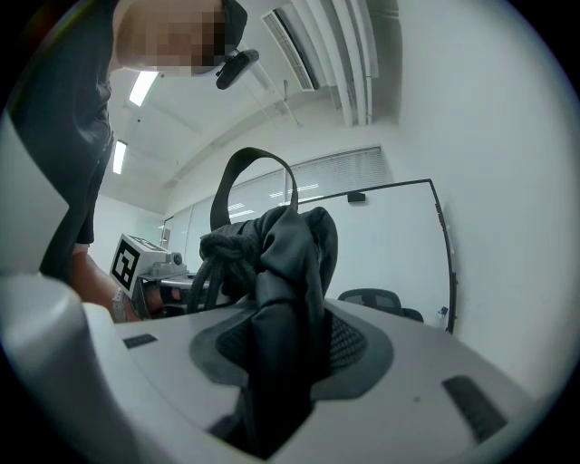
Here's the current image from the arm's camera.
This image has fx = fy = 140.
<question>how much farther is the surface at <264, 194> compared to the surface at <352, 140>
Reply in plain English.</question>
<answer>0.39 m behind.</answer>
<question>how much farther is the surface at <194, 169> compared to the surface at <343, 123>
Reply in plain English.</question>
<answer>1.57 m behind.</answer>
<question>how much farther is the surface at <207, 153> compared to the surface at <275, 117>
Reply in plain English.</question>
<answer>0.63 m behind.</answer>
<question>Tell me the distance from the camera to the loop handle at <254, 172>. Reply in plain English.</question>
<answer>Looks like 1.81 m.</answer>
